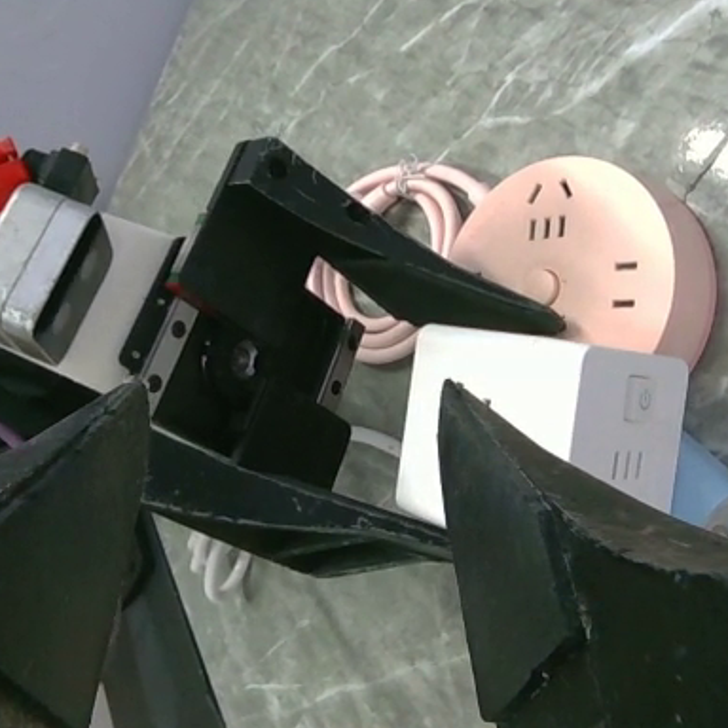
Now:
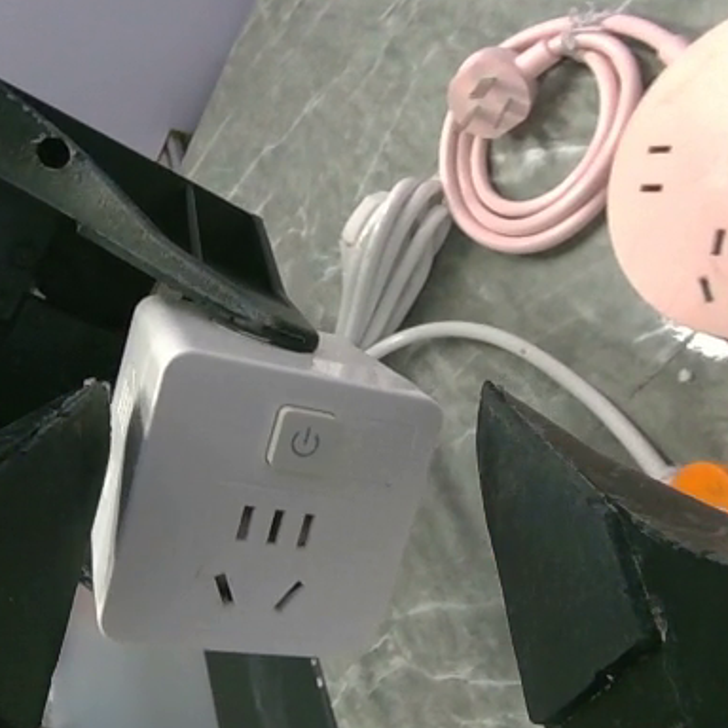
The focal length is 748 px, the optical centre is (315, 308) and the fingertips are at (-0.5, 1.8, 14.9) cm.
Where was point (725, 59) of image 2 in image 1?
[511, 206]
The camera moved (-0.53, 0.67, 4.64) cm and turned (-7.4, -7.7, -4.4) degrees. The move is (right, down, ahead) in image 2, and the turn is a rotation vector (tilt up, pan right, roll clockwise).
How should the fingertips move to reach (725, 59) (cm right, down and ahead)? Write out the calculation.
Same point in image 1: (511, 206)
Lens distortion: small
Corrected for the turn = (511, 206) rotated by (7.4, 7.7, 4.4) degrees = (642, 119)
Parallax in x = 642 - 725 = -83 px
Pixels from centre = 642 - 315 = 327 px
Depth = (focal length * move right - pixels from centre * move ahead) / parallax = (748 * (-0.53) - 327 * 4.64) / (-83) = (-396.44 - 1517.28) / (-83) = -1913.72 / (-83) = 23.1 cm
Right of the camera ~ 12.8 cm
Down from the camera ~ -7.8 cm
From the fingertips = (right, down, depth) - fingertips = (12.8, -7.8, 23.1) - (-0.5, 1.8, 14.9) = (13.3, -9.6, 8.2) cm
Would the fingertips close on that exact spot? no
